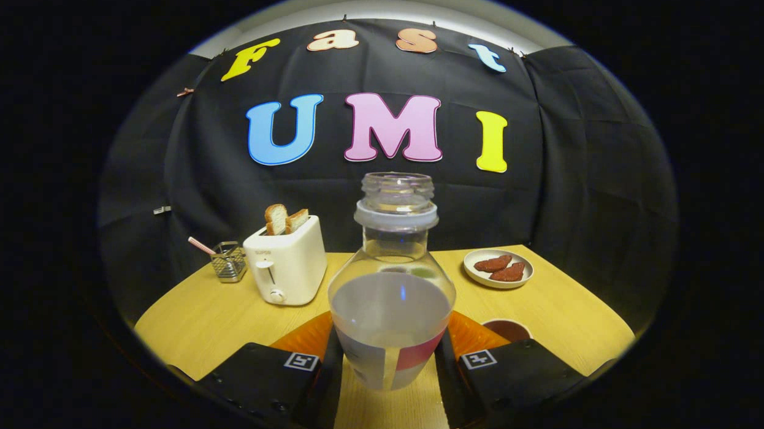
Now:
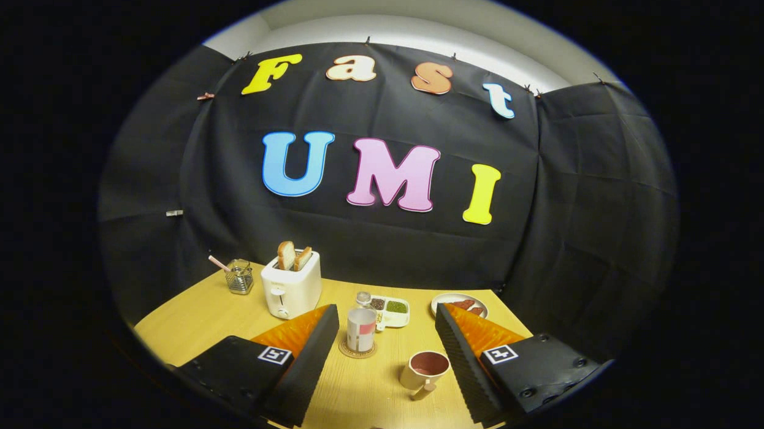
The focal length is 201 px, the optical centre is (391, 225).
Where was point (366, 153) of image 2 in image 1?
[360, 107]
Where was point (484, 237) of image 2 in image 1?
[502, 187]
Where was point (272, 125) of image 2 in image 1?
[255, 100]
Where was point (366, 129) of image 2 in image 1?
[356, 86]
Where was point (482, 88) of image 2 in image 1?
[469, 47]
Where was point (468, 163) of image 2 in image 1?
[472, 111]
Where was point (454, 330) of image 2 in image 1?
on the gripper
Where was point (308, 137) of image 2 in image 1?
[294, 102]
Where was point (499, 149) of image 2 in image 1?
[499, 98]
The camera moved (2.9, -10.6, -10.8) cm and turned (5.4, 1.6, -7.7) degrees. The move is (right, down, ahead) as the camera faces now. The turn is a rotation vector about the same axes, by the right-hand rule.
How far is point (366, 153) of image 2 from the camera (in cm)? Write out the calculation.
Same point in image 1: (360, 107)
Lens distortion: too large to triangulate
Estimated depth ≈ 73.0 cm
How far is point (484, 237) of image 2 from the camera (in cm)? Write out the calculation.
Same point in image 1: (502, 187)
Lens distortion: too large to triangulate
Estimated depth ≈ 87.4 cm
